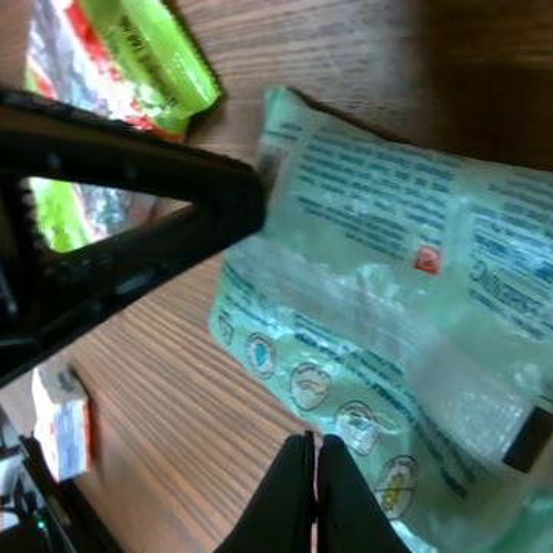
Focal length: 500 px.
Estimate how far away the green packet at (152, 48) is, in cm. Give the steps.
Actual size ~ 2.8 cm
Endpoints: (120, 68), (183, 30)
Size in pixels = sqrt((183 - 120)**2 + (68 - 30)**2) = 74 px
Depth = focal length * actual size / size in pixels = 500 * 2.8 / 74 = 18.9 cm
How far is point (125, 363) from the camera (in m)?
0.298
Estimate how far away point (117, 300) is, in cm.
12.2
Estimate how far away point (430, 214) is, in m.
0.092
